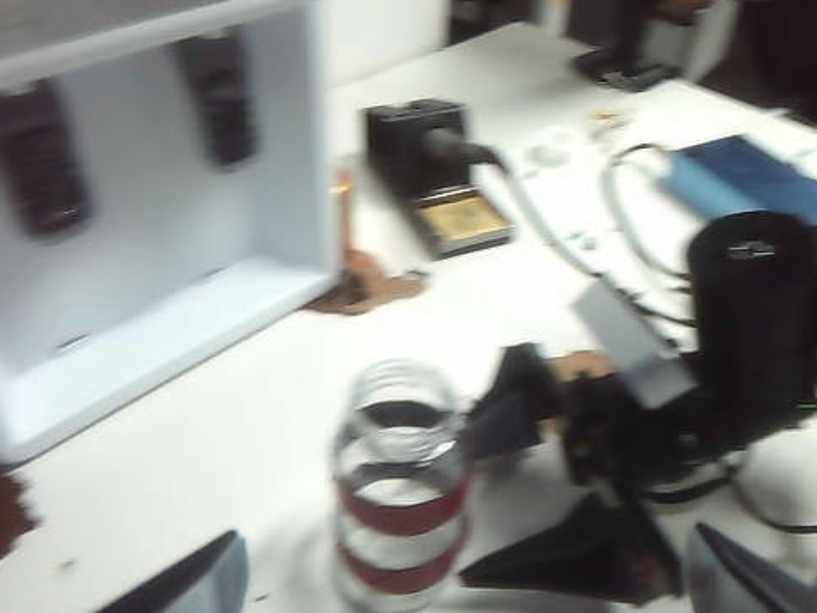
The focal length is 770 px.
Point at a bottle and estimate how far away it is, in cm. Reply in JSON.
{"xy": [399, 455], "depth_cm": 32.1}
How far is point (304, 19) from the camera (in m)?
0.436
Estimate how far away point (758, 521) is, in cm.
44.9
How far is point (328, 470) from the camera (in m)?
0.450
